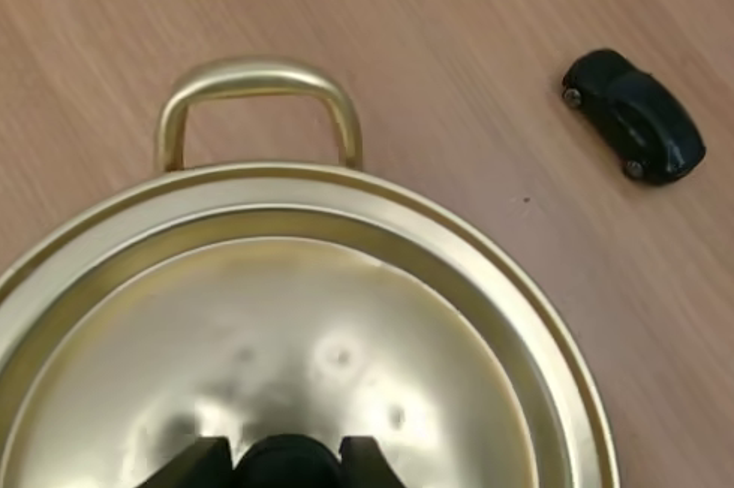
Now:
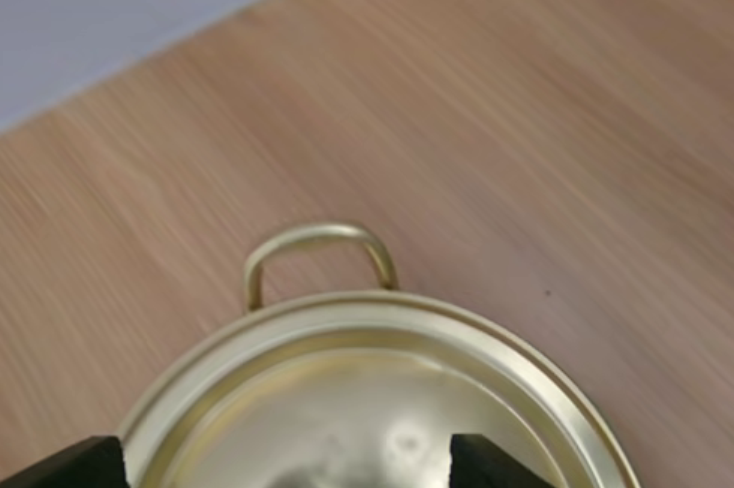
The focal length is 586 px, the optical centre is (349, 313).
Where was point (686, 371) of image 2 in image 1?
[656, 308]
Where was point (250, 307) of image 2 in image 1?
[168, 165]
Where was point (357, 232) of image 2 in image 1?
[319, 83]
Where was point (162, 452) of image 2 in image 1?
[33, 344]
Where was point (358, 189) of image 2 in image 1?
[324, 35]
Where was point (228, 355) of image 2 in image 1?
[133, 227]
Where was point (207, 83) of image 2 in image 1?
out of view
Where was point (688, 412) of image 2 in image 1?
[649, 351]
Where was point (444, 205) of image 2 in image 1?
[424, 74]
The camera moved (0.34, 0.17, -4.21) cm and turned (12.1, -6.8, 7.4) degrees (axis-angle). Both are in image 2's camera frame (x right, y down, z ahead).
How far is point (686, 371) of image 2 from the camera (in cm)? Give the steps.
In image 1: (656, 308)
Lens distortion: small
Without the rotation = (656, 308) rotated by (-12.1, 6.8, -7.4) degrees = (761, 389)
Disparity in x = 761 - 686 = 75 px
Pixels from centre = 761 - 349 = 412 px
Depth = (focal length × move right - pixels from centre × move ahead) / disparity = (586 × 0.34 - 412 × (-4.21)) / 75 = (199.24 - (-1734.52)) / 75 = 1933.76 / 75 = 25.8 cm
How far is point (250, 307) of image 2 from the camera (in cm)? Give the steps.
In image 1: (168, 165)
Lens distortion: small
Without the rotation = (168, 165) rotated by (-12.1, 6.8, -7.4) degrees = (237, 313)
Disparity in x = 237 - 250 = -13 px
Pixels from centre = 237 - 349 = -112 px
Depth = (focal length × move right - pixels from centre × move ahead) / disparity = (586 × 0.34 - (-112) × (-4.21)) / (-13) = (199.24 - 471.52) / (-13) = -272.28 / (-13) = 20.9 cm
